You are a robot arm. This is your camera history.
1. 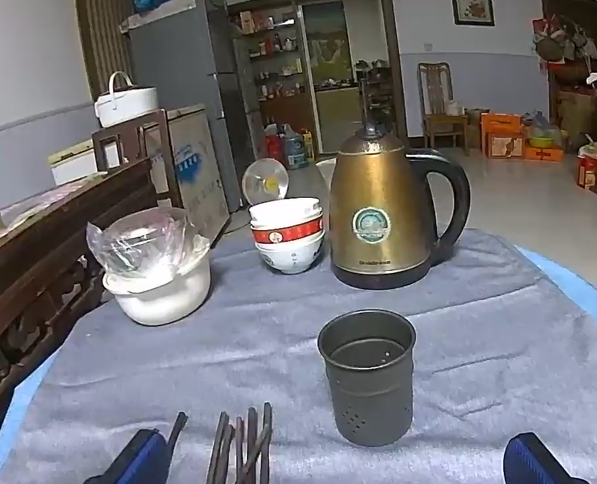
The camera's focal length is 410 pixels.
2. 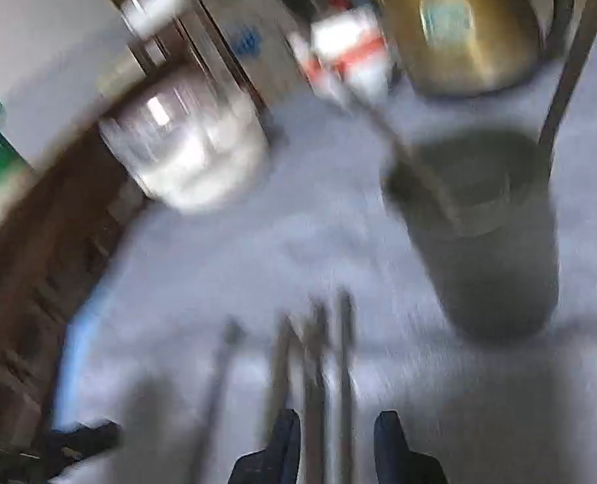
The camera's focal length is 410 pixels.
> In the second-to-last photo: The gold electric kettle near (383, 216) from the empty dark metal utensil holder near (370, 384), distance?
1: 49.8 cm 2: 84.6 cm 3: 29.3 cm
3
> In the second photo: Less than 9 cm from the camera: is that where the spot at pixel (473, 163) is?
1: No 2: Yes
1
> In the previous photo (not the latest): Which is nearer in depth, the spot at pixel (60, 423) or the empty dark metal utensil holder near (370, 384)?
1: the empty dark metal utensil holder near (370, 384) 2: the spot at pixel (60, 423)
1
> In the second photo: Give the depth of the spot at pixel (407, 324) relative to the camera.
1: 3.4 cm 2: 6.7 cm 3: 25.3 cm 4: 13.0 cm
3
